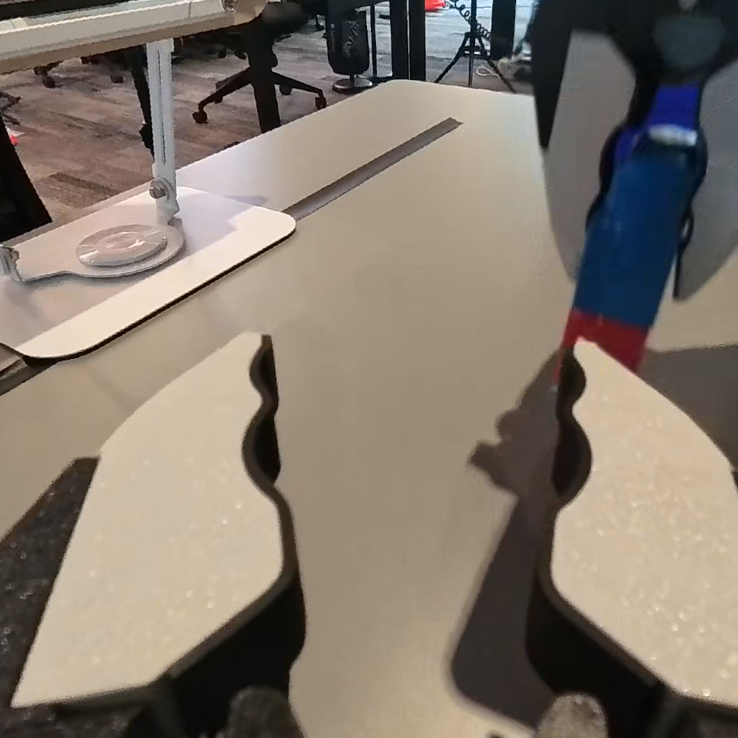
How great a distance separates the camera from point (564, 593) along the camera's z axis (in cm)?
6.9

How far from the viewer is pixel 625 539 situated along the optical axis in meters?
0.075

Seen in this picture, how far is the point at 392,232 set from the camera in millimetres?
485

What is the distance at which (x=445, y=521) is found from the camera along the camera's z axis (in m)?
0.258

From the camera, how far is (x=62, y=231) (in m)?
0.508

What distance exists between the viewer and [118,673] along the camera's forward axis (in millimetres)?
64

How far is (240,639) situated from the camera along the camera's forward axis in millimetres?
67
